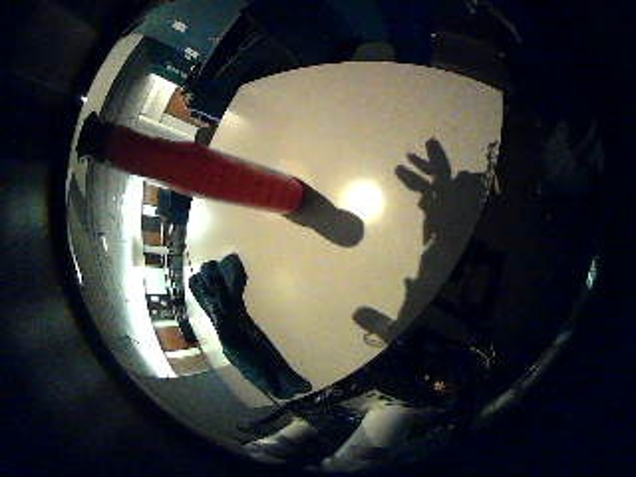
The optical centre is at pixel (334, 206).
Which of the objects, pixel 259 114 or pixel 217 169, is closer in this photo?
pixel 217 169

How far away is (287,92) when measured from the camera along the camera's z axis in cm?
27.0

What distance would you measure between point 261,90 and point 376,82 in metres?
0.362

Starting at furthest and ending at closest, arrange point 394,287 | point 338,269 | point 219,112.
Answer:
point 219,112 → point 338,269 → point 394,287

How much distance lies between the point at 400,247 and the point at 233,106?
2.303 ft

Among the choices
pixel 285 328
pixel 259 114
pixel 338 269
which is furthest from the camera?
pixel 259 114

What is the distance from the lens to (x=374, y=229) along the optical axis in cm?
14.7

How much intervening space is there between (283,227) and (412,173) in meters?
0.178

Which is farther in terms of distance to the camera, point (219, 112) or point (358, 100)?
point (219, 112)

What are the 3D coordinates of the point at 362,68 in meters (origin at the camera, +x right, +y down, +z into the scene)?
(0.043, -0.213, 0.189)

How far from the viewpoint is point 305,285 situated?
0.570ft

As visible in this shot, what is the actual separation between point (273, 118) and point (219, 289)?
363 mm

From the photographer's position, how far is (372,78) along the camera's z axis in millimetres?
177

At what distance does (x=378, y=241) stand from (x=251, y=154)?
299mm

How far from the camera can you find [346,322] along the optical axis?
14.1cm

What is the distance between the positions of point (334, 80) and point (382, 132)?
0.145 meters

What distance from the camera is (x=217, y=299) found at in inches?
8.08

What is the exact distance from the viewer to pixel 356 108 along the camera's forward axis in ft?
0.593

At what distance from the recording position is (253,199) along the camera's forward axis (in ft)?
0.408

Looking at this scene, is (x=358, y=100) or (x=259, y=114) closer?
(x=358, y=100)

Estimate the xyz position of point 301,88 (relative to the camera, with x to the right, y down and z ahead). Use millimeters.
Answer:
(-70, -222, 249)

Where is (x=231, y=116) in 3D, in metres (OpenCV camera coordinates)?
(-0.383, -0.308, 0.429)

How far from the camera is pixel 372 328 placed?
127 millimetres
